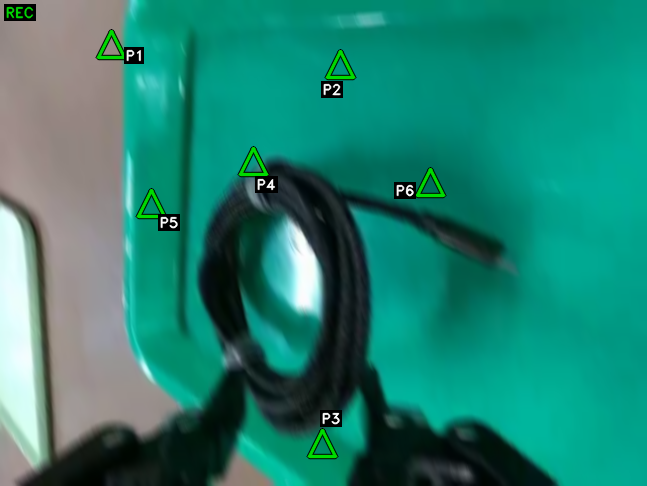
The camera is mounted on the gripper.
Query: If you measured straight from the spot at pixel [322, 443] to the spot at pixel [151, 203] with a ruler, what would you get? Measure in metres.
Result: 0.189 meters.
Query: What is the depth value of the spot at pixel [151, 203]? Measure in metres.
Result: 0.266 meters.
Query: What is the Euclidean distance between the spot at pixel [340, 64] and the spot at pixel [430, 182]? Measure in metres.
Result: 0.073 meters.
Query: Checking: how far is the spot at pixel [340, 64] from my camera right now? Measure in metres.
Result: 0.187 meters.
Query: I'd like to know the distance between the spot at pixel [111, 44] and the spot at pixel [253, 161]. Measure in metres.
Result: 0.183 meters.
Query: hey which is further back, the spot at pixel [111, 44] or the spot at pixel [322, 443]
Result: The spot at pixel [111, 44].
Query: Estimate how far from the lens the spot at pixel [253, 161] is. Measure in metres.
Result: 0.231 meters.
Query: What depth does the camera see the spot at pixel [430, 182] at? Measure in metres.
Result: 0.169 meters.
